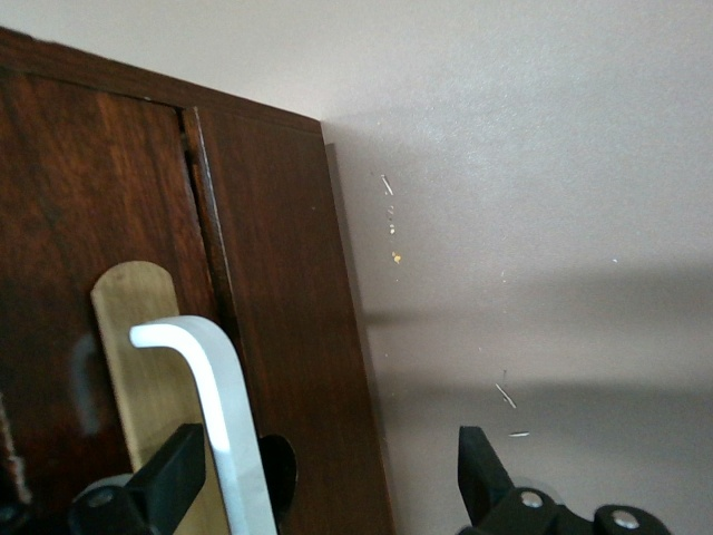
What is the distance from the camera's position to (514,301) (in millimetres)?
238

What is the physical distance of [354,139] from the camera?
26.4 cm

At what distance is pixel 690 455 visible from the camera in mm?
213

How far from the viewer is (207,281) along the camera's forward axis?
17.1cm

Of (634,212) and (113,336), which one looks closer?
(113,336)

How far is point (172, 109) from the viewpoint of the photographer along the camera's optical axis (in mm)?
165

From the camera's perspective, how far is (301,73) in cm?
27.4

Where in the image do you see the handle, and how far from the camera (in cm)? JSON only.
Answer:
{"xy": [223, 390], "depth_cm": 12.9}

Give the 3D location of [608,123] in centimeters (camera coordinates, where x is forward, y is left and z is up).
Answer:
(20.5, -11.9, 7.1)

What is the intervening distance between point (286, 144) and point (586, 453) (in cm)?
23.3

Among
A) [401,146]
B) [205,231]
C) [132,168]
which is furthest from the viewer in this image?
[401,146]

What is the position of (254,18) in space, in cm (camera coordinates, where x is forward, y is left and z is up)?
(28.3, 7.0, 16.8)

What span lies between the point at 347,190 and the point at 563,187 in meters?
0.124

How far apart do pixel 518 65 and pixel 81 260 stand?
0.213 metres

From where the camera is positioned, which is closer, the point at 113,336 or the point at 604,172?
the point at 113,336

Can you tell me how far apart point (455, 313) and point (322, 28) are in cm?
19.1

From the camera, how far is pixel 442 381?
0.264m

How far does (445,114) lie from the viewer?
23.8cm
